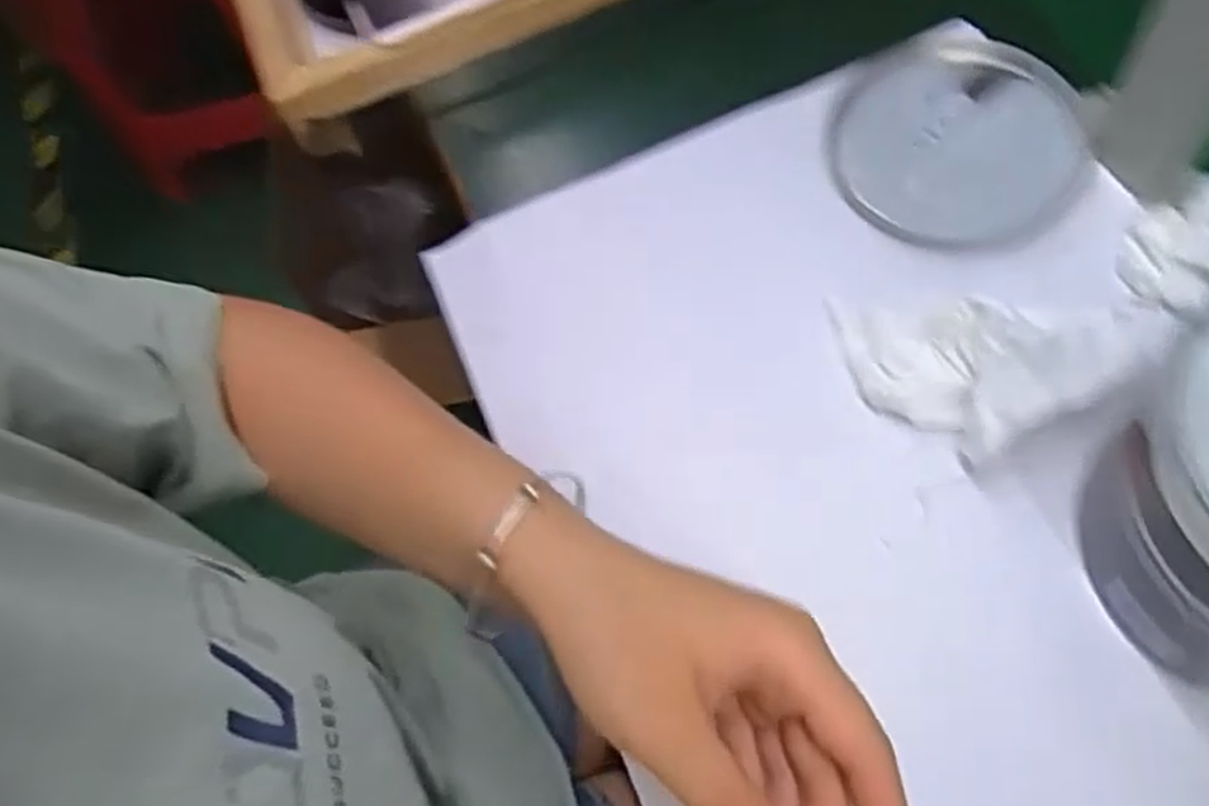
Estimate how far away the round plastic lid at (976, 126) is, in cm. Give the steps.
Edges: (825, 145), (1093, 145)
Physical size ≈ 14.1 cm
Apparent size = 1093 - 825 = 268 px
Focal length ≈ 870 px
Distance = focal length × physical size / apparent size = 870 × 14.1 / 268 = 45.8 cm
